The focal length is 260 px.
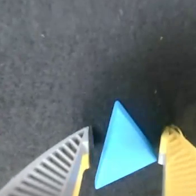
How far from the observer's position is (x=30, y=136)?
116 millimetres

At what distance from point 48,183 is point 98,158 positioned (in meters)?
0.038

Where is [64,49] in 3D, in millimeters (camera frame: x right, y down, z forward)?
(-13, -18, 96)

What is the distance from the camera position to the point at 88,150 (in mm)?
106

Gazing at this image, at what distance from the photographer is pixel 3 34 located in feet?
0.308

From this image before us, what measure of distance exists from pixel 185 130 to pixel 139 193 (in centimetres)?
3.9

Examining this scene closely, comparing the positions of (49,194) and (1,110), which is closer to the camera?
(49,194)

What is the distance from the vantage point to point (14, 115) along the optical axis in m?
0.111

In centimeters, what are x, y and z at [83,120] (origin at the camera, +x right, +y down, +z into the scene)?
(-0.6, 1.0, 11.1)

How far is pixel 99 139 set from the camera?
116 mm

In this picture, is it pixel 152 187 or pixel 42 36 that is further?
pixel 152 187

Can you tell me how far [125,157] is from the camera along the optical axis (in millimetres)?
114

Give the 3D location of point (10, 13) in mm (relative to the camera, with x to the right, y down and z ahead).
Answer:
(-30, -29, 90)

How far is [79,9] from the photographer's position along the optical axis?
0.088 meters

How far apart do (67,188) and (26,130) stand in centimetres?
3.9

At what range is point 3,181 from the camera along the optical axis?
13.0cm

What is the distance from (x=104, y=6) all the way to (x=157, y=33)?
0.021m

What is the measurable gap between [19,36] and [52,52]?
13 millimetres

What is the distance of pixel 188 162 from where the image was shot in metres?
0.096

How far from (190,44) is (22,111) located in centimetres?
7.3

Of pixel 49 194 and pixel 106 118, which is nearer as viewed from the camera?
pixel 49 194
